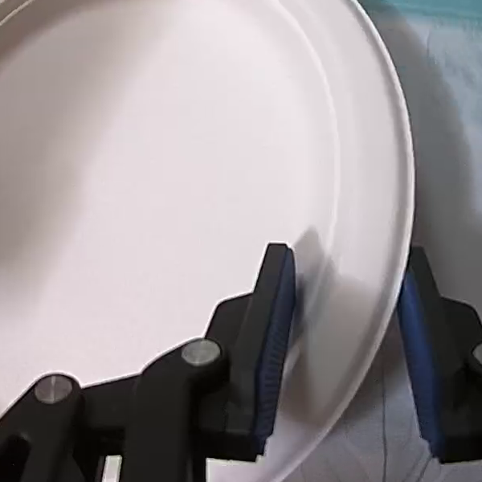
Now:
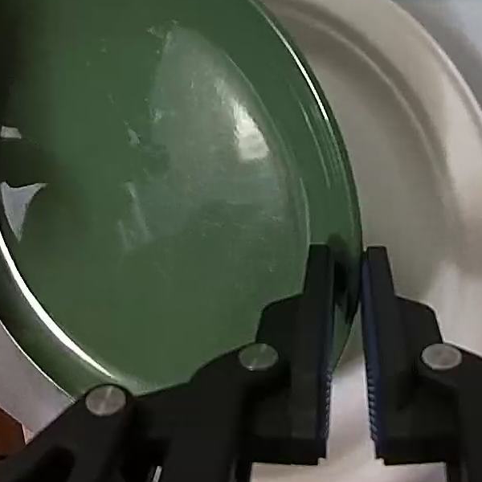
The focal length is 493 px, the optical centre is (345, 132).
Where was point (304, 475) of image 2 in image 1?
hidden
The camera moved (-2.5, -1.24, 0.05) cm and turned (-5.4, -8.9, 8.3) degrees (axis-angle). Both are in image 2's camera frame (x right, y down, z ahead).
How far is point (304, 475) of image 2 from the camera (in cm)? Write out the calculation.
In image 1: hidden, so can't triangulate
Estimated depth ≈ 14.8 cm
